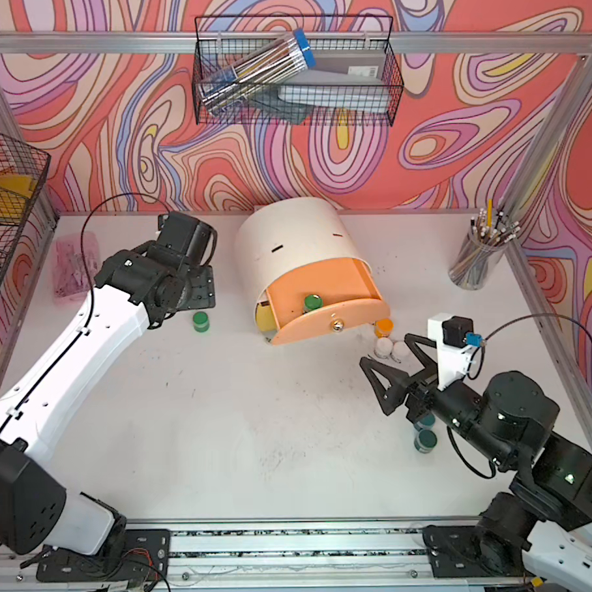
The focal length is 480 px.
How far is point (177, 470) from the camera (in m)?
0.858
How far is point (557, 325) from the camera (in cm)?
107.0
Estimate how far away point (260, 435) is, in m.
0.874
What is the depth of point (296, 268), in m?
0.804
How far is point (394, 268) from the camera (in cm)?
112.0
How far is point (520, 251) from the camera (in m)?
1.214
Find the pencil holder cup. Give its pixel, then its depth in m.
(489, 233), 0.965 m
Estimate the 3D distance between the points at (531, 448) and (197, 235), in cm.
45.5
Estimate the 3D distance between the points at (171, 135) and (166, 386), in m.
0.554
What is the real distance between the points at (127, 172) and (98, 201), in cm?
12.9
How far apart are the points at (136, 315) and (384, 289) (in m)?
0.738
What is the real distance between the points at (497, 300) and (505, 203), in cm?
31.0
